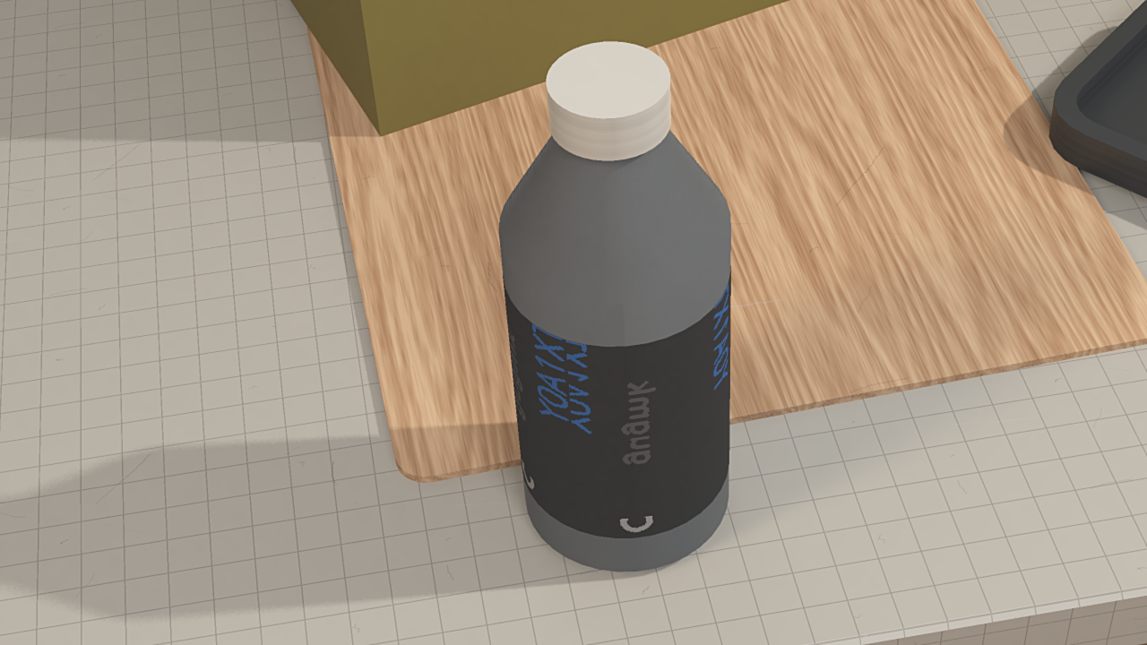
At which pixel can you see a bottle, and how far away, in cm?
[619, 320], 50.7 cm

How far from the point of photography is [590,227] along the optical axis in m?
0.50

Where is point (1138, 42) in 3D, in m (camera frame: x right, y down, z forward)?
(0.200, -0.099, 0.723)

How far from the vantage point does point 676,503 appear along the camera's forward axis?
22.11 inches

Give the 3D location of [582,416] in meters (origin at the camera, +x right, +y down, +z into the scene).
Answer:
(0.002, 0.025, 0.534)

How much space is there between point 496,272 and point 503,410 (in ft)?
0.20

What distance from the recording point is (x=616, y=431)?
0.54m

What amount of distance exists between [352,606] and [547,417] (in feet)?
0.28

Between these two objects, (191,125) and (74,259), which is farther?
(191,125)

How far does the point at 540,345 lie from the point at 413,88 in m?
0.21

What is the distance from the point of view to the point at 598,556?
22.61 inches

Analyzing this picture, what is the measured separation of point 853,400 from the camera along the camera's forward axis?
624 millimetres

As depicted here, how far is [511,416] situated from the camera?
0.62 meters

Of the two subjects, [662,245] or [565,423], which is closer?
[662,245]

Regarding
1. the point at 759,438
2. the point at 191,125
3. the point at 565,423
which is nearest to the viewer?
the point at 565,423

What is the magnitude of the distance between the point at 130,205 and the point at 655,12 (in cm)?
20.0

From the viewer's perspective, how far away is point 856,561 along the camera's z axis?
57.9 cm

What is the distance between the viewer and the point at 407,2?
0.69 meters
